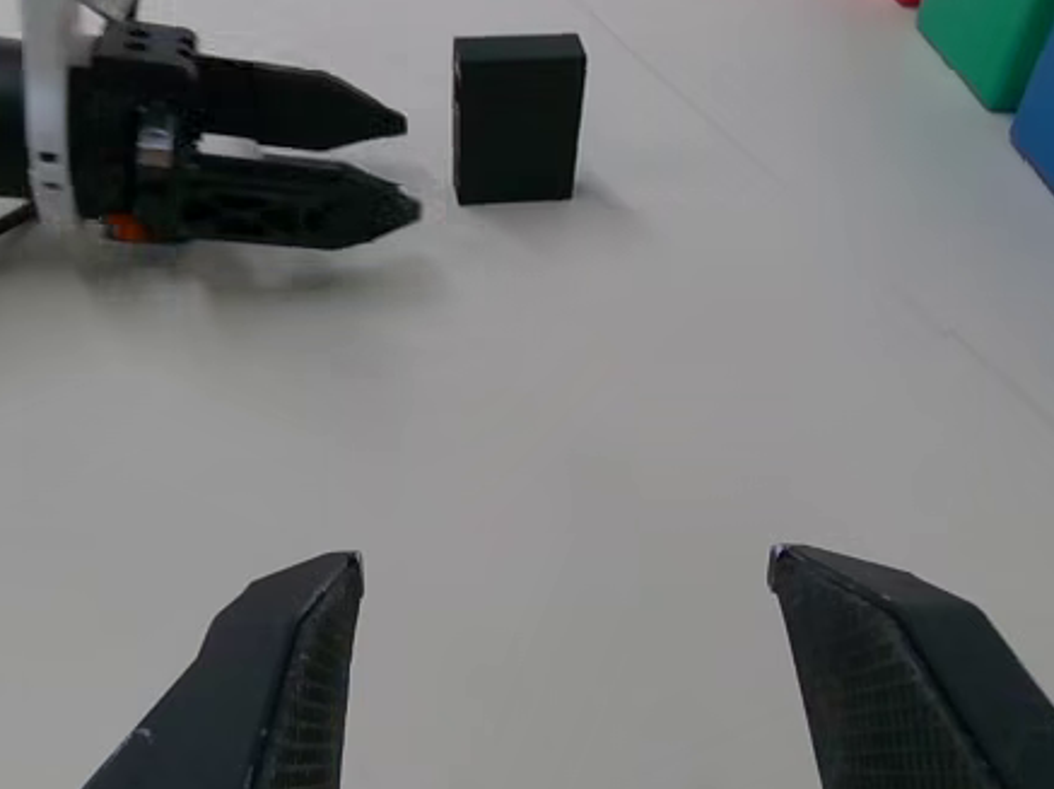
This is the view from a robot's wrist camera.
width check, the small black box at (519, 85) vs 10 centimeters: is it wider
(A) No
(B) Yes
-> A
